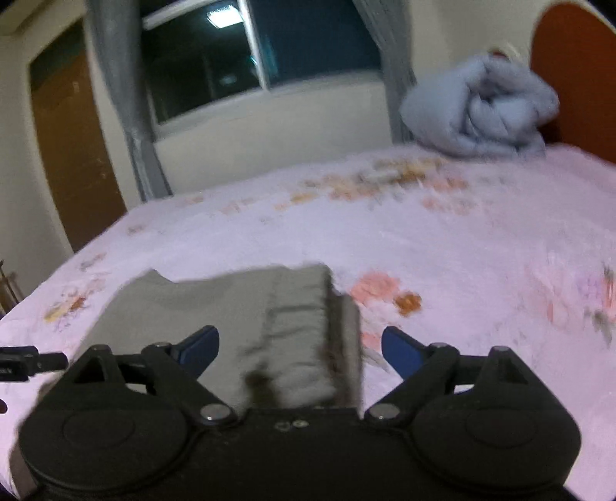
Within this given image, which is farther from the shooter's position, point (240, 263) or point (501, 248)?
point (240, 263)

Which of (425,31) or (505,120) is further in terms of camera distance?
(425,31)

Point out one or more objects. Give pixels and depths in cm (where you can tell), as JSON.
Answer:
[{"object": "wooden door", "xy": [73, 155], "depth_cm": 159.9}, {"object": "ribbed waistband", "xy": [304, 331]}, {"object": "pants", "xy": [215, 308]}]

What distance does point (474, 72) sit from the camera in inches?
22.45

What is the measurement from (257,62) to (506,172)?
1582mm

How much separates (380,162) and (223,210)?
54.1 cm

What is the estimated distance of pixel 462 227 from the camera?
0.377 meters

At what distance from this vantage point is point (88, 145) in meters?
1.577

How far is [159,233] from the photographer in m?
0.765

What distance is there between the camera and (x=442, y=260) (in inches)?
12.40

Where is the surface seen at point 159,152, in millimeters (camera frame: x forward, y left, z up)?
(1652, 967, 753)

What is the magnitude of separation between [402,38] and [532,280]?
5.660ft

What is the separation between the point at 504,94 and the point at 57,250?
3.115 m

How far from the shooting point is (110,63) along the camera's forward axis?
3.954 ft

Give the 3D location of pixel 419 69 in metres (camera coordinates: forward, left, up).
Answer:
(1.382, -0.720, 1.211)

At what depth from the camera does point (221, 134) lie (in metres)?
1.615

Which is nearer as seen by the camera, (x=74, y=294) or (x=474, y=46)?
(x=74, y=294)

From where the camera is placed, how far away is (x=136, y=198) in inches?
69.58
